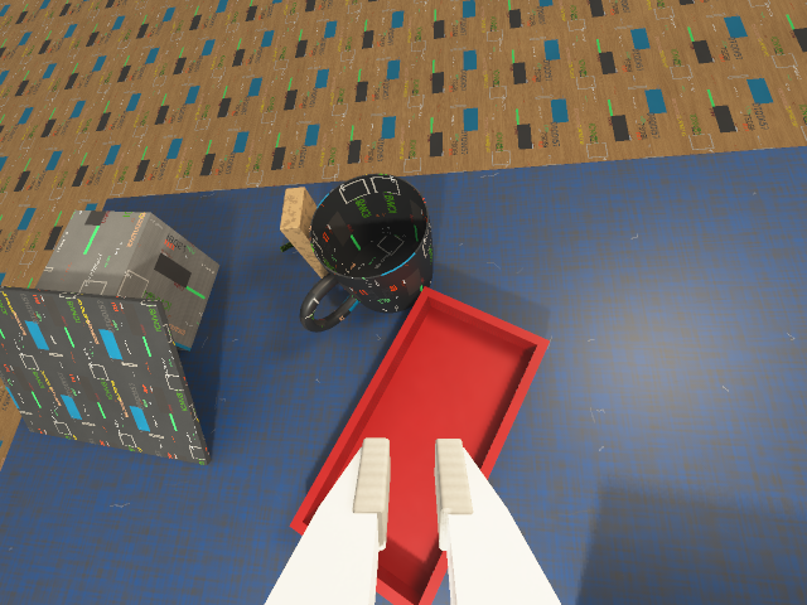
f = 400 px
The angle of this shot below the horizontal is 66 deg.
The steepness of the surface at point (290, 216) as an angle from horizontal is 0 deg.
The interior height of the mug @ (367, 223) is 7.6cm.
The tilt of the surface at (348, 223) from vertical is 4 deg.
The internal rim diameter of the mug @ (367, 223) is 8.3cm.
